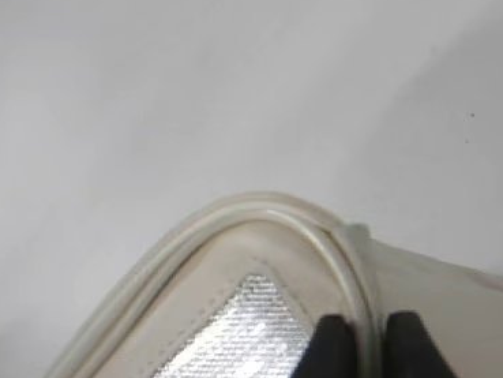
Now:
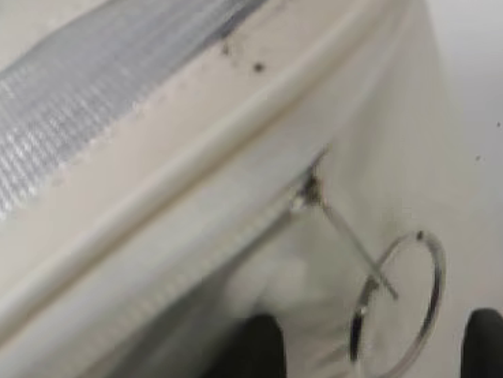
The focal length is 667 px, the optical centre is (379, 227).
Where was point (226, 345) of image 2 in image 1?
on the gripper
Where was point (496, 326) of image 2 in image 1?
on the gripper
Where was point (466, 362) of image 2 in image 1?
on the gripper
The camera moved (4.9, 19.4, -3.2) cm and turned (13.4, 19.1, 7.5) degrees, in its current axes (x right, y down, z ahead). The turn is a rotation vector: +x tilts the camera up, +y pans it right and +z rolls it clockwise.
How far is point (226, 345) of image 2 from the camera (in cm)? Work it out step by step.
In image 1: it moves with the camera, so can't triangulate
Estimated depth ≈ 10.5 cm
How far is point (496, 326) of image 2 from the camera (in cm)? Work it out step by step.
In image 1: it moves with the camera, so can't triangulate
Estimated depth ≈ 11.0 cm
